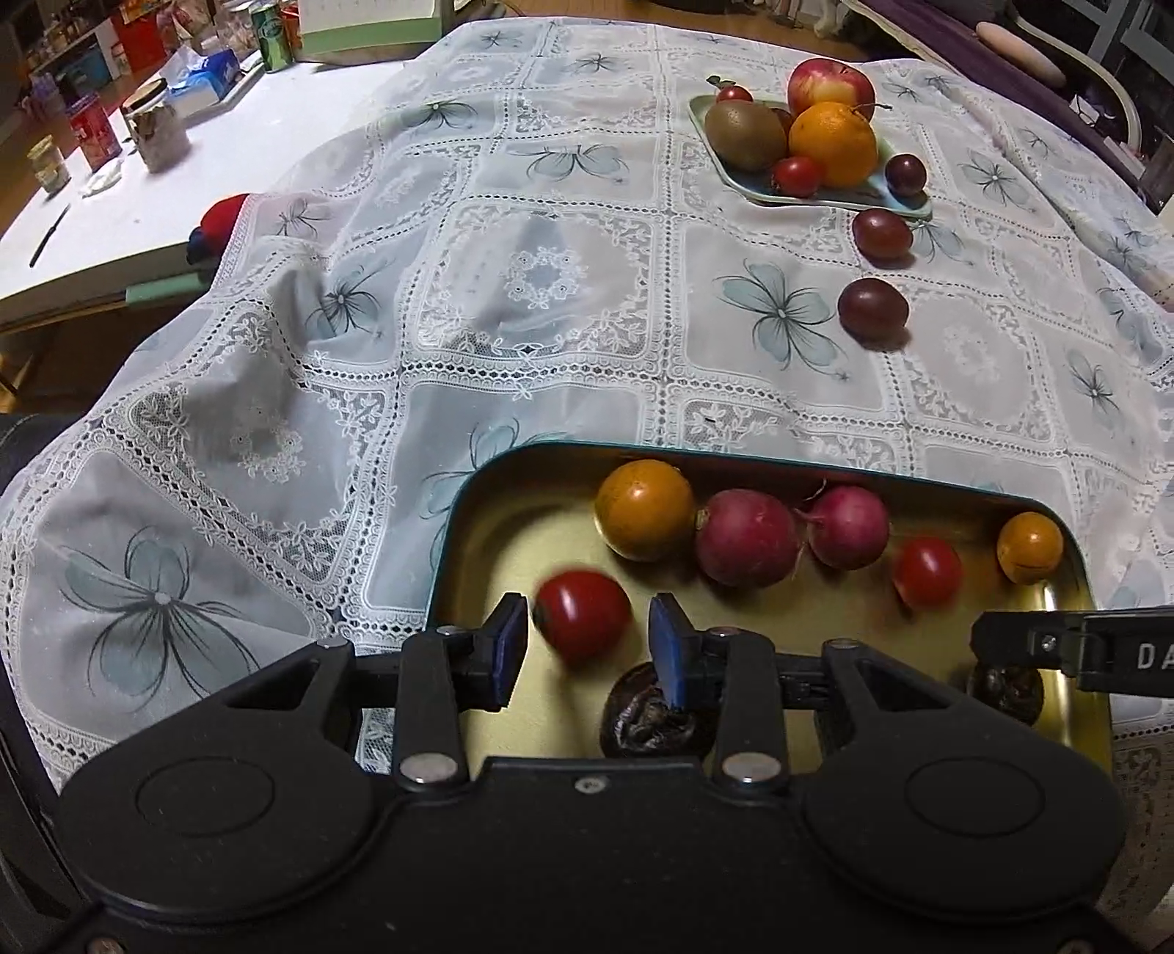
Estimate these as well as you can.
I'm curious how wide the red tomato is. Around 3.3 cm
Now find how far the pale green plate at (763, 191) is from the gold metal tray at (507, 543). Around 29.9 cm
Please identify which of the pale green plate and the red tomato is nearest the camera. The red tomato
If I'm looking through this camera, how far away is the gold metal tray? Around 21.7 cm
